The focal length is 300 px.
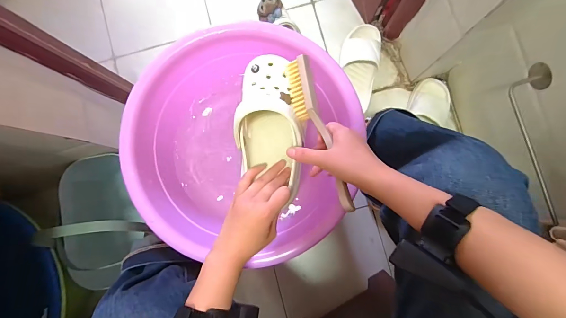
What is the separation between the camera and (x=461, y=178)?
0.342 m

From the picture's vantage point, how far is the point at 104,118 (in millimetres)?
642

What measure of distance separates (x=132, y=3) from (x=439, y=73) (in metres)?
0.910

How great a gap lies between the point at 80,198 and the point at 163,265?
355 millimetres

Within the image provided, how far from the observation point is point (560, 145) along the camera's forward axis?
588 mm

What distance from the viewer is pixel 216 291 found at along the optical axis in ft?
1.170

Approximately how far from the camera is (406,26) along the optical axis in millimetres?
766

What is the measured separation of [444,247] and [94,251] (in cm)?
77.3

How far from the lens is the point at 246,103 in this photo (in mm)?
420

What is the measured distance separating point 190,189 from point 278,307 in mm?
426

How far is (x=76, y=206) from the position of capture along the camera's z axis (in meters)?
0.692

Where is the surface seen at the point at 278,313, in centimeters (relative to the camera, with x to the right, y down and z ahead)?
(-1.2, 41.8, 80.8)

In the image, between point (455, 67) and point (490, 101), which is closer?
point (490, 101)

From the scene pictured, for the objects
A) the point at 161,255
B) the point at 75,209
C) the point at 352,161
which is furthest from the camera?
the point at 75,209

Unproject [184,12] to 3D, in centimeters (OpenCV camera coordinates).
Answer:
(-29.4, -43.7, 89.3)

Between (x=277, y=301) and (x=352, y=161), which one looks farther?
(x=277, y=301)

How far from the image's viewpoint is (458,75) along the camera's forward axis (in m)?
0.804

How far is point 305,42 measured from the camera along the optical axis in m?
0.532

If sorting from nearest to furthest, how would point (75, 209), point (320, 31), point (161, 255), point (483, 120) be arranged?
1. point (161, 255)
2. point (75, 209)
3. point (483, 120)
4. point (320, 31)

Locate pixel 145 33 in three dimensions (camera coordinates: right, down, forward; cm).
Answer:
(-41.1, -37.4, 89.1)

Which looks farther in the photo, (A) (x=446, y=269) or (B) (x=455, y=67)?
(B) (x=455, y=67)

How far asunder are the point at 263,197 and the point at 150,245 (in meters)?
0.275

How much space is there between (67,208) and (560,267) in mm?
840
